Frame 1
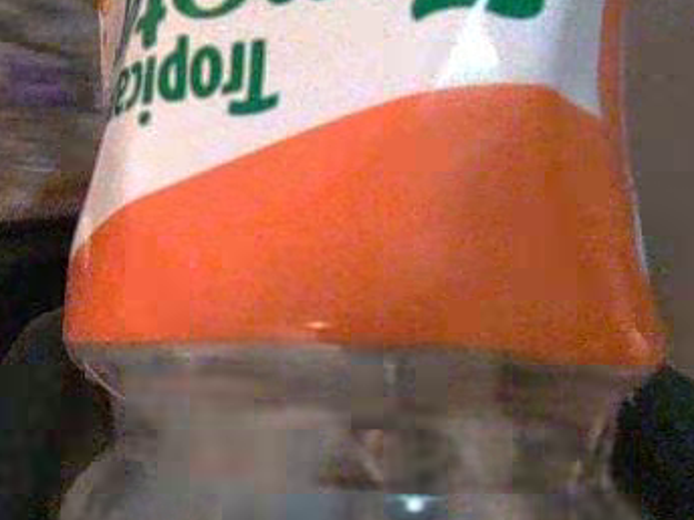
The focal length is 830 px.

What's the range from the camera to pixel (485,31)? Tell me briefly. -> Pixel (485,31) is at a depth of 63 millimeters.
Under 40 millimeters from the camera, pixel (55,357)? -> no
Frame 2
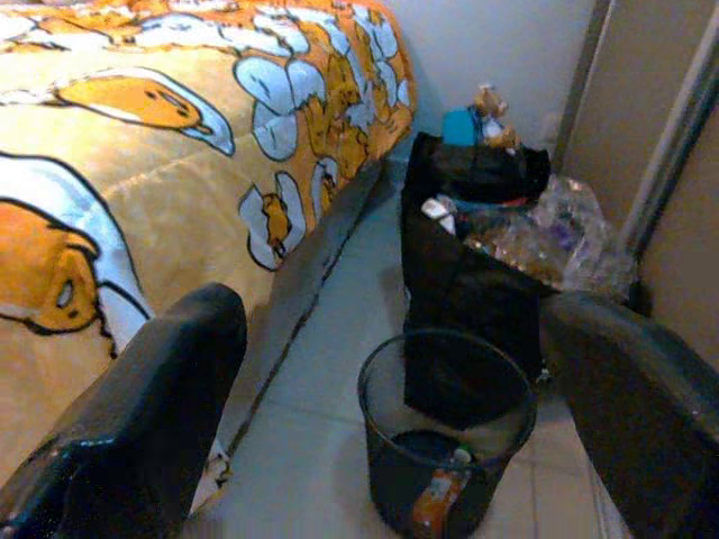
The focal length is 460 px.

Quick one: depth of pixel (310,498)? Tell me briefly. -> Looking through the camera, pixel (310,498) is about 764 millimeters away.
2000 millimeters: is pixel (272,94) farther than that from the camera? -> no
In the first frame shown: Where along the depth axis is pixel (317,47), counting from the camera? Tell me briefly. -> Along the camera's viewing axis, pixel (317,47) is 63 millimeters out.
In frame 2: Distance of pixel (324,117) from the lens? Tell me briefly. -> The photo places pixel (324,117) at a depth of 885 millimeters.
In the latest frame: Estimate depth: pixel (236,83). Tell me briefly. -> The photo places pixel (236,83) at a depth of 662 millimeters.
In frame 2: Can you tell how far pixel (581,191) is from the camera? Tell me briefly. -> The camera sees pixel (581,191) at a depth of 792 millimeters.
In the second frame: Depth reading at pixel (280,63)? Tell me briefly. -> The depth of pixel (280,63) is 776 millimeters.
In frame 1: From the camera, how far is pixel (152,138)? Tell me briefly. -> The z-distance from the camera to pixel (152,138) is 67 millimeters.
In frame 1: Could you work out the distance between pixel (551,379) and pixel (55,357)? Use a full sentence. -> The direct distance between pixel (551,379) and pixel (55,357) works out to 44 millimeters.
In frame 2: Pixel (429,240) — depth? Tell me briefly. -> In camera coordinates, pixel (429,240) has a depth of 863 millimeters.
